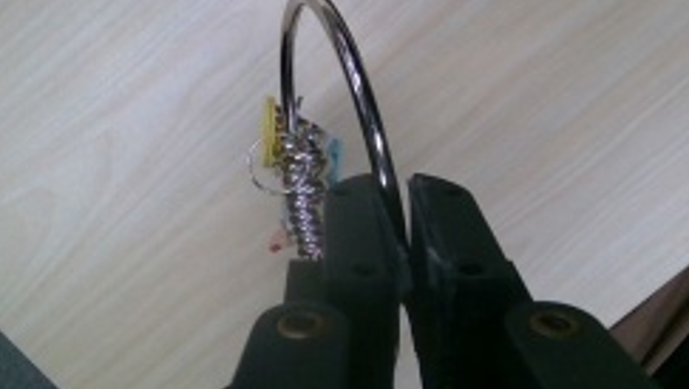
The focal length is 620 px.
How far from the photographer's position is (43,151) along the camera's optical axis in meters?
0.30

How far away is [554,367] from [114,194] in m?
0.28

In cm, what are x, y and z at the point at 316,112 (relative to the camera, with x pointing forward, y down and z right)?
(30.9, -4.2, -1.4)

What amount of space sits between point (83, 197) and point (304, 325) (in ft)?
0.88

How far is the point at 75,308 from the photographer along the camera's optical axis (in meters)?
0.32

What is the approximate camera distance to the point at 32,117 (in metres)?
0.30

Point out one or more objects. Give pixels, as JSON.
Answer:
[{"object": "large silver metal key ring", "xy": [335, 89]}]

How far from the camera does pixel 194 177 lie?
1.018ft

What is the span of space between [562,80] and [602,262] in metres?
0.10

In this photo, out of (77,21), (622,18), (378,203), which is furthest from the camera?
(622,18)

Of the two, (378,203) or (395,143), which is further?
(395,143)

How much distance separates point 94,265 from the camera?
1.033 ft

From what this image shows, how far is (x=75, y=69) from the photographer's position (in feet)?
0.97

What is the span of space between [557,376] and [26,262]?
1.020 feet

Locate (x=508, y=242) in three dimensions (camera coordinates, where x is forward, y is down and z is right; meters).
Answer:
(0.329, 0.026, 0.087)

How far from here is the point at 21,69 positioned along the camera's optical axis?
0.29 meters

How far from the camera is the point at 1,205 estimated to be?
0.31 meters
